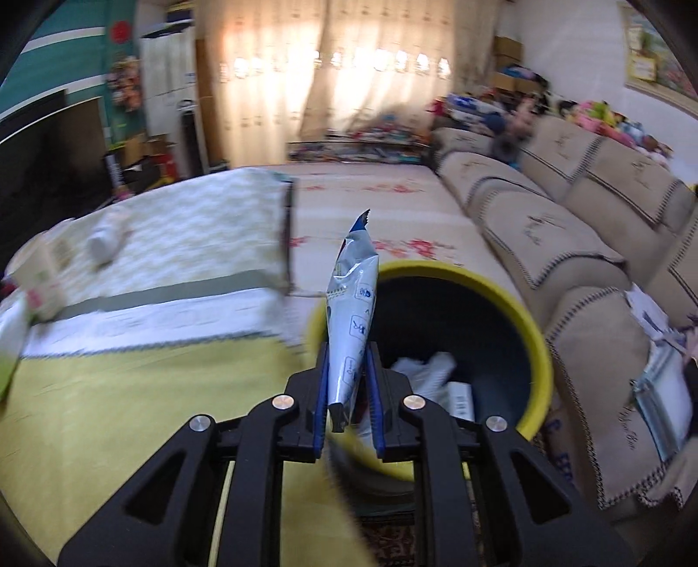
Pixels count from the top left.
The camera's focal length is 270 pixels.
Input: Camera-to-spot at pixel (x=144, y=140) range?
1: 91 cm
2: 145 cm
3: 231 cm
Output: 2
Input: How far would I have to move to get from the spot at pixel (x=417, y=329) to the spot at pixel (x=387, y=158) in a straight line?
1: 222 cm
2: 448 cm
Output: 1
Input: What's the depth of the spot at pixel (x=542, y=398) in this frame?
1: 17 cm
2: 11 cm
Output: 1
